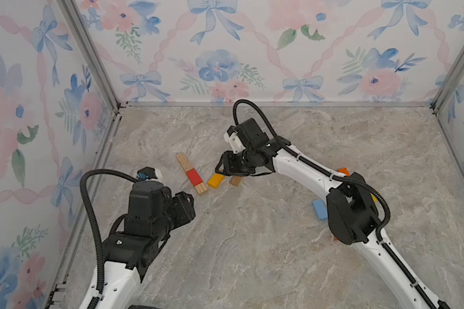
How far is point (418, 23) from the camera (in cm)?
102.7
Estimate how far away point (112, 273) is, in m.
0.528
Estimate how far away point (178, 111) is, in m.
1.217
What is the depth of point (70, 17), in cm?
95.7
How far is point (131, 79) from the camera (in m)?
1.184
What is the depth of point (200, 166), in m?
1.061
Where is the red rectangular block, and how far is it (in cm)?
(193, 175), 104.1 cm
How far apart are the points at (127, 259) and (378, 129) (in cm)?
91.1
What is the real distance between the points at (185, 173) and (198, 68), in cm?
36.5
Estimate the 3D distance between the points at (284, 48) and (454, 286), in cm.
81.6
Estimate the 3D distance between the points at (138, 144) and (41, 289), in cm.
47.6
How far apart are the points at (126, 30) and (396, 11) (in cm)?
81.7
